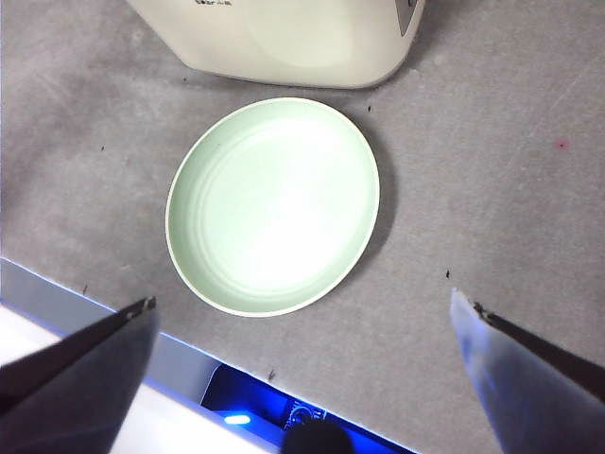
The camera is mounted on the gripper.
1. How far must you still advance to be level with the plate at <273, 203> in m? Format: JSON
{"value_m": 0.251}
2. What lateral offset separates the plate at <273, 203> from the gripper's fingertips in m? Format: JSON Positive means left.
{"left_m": 0.032}
